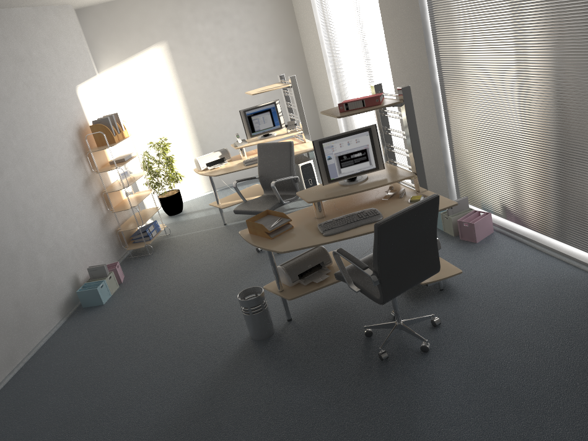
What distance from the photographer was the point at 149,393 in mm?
4000

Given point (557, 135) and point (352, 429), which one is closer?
point (352, 429)

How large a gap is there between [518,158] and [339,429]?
268 cm

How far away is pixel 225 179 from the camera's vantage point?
8.61 meters

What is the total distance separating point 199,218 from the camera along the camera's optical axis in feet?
24.6

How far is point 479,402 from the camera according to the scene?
3119 mm

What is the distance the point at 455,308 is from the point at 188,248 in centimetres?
354

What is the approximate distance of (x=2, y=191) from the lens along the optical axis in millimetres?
5017

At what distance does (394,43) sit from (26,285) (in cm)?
433

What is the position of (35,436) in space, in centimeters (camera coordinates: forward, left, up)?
(386, 182, -152)

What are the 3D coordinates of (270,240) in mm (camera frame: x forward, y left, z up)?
(4165, 179, -153)

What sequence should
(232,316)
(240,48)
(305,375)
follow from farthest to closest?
(240,48) > (232,316) > (305,375)

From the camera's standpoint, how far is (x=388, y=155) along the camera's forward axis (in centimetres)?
467

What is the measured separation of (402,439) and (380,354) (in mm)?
721

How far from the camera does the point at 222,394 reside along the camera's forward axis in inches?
149

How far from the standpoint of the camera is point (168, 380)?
13.4 feet

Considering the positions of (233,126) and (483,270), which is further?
(233,126)

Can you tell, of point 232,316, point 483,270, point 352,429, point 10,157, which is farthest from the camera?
point 10,157

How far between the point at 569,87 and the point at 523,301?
151 centimetres

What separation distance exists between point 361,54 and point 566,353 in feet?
14.7

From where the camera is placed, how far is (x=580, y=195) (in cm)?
399

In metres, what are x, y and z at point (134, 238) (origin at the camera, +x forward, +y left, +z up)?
(6.80, 1.98, -0.22)

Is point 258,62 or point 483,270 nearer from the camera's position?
point 483,270
